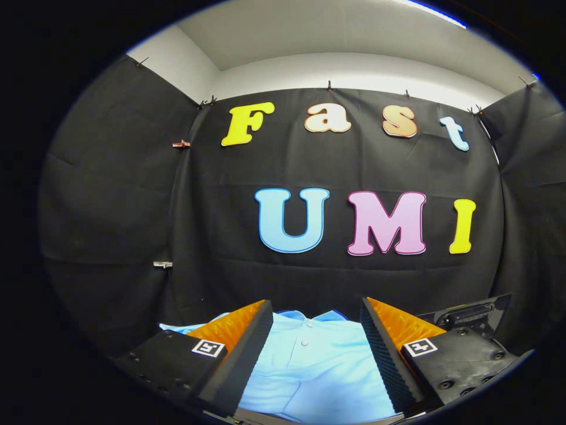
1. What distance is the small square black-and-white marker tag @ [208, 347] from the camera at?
0.062m
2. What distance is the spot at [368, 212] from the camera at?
0.762m
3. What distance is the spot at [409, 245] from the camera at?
0.688m
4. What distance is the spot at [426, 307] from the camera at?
0.601m
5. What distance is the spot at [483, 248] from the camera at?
0.548m
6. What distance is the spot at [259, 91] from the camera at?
1.032m
